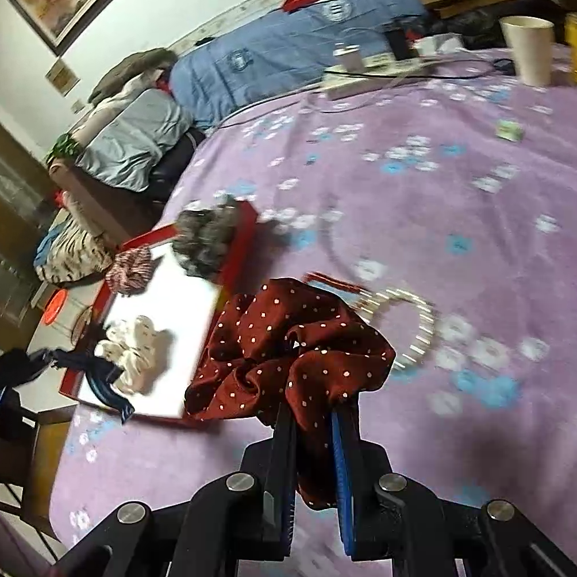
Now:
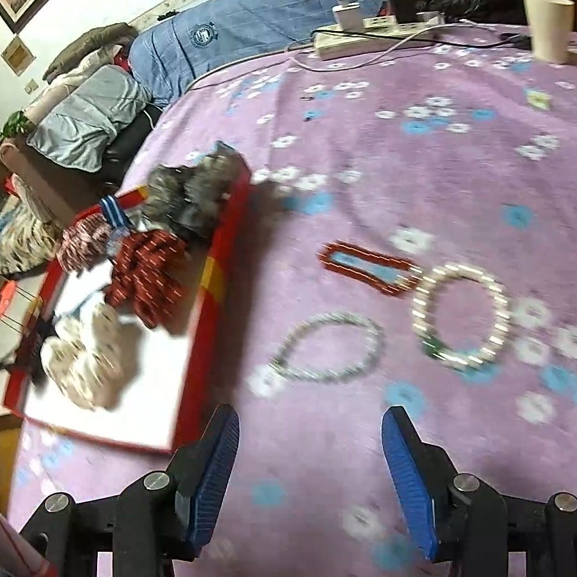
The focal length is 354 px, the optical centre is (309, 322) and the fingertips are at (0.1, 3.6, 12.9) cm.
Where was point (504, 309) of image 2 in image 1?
[429, 325]
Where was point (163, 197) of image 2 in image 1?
[187, 235]
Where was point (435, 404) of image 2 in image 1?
[366, 397]
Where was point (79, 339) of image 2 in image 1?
[124, 341]
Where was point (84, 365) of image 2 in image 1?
[127, 360]
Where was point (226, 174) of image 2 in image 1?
[232, 222]
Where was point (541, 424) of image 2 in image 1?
[447, 417]
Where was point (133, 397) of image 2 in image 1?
[162, 385]
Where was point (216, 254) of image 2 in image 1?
[224, 282]
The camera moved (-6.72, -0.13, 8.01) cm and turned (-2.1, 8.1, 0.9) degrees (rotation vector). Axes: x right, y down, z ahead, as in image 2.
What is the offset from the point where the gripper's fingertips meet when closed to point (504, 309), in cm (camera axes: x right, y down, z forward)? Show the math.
In image 1: (429, 325)
Lens distortion: too large to triangulate
Depth ≈ 20.1 cm
Right of the camera ≈ 12.4 cm
Down from the camera ≈ -0.8 cm
From the fingertips = (right, down, depth) − fingertips = (12.4, -0.8, 20.1) − (0.1, 3.6, 12.9) = (12.3, -4.4, 7.2) cm
Would closing now pinch that exact spot? no
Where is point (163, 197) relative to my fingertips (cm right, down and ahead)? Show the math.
In image 1: (187, 235)
Lens distortion: too large to triangulate
Depth ≈ 28.2 cm
Right of the camera ≈ -13.0 cm
Down from the camera ≈ -11.1 cm
From the fingertips = (right, down, depth) − fingertips = (-13.0, -11.1, 28.2) − (0.1, 3.6, 12.9) = (-13.1, -14.7, 15.3) cm
Would closing now pinch that exact spot? no
